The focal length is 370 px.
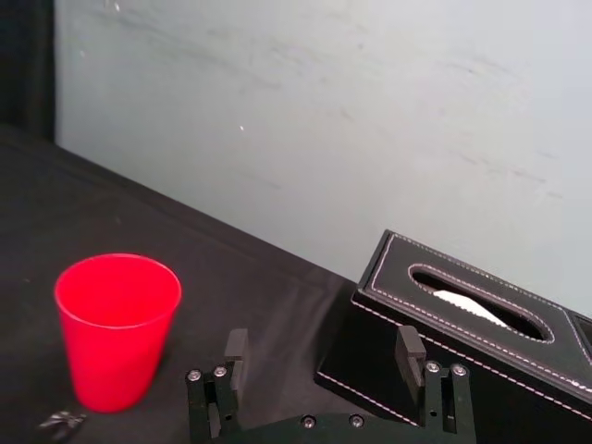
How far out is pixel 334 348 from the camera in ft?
0.882

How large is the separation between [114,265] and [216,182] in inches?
22.89

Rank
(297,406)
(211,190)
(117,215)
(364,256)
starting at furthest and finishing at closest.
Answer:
(211,190)
(364,256)
(117,215)
(297,406)

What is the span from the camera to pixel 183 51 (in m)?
0.713

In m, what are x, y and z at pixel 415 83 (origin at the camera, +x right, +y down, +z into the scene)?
(0.194, -0.241, 0.605)

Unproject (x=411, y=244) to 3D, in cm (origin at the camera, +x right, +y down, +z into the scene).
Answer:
(10.3, 1.6, 33.7)

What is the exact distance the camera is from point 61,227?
0.363 metres

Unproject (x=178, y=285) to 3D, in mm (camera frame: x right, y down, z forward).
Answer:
(-73, 34, 218)

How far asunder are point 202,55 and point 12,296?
1.900 ft

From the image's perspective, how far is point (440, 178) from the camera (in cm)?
64.5

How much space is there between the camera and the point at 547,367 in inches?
9.06

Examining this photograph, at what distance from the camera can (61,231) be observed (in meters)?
0.358

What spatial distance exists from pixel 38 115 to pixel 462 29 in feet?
2.860

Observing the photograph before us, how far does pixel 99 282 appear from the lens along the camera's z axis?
0.228 metres

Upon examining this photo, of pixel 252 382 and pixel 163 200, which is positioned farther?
pixel 163 200

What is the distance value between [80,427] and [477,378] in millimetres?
245

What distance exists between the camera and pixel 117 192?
0.452m

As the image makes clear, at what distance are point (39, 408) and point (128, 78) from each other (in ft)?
2.412

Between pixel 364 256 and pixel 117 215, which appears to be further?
pixel 364 256

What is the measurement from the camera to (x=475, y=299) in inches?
11.83

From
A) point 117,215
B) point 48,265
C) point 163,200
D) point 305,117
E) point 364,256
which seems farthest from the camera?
point 364,256

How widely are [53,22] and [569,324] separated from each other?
1.002m

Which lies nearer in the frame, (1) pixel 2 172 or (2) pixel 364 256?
(1) pixel 2 172
